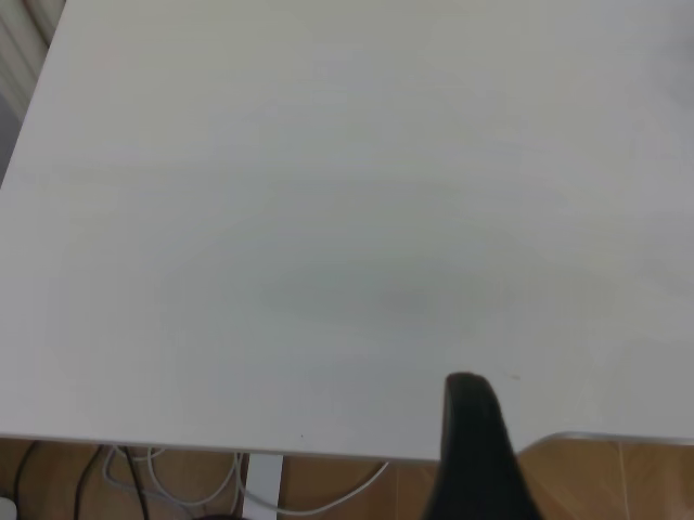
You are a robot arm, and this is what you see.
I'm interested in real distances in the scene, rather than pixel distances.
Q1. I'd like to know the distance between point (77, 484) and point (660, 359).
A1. Approx. 1.137 m

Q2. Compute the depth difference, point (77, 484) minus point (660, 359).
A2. Approx. 0.811 m

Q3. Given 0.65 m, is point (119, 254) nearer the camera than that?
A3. Yep

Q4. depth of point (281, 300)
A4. Approx. 0.462 m

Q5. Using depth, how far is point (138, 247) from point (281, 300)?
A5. Approx. 0.113 m

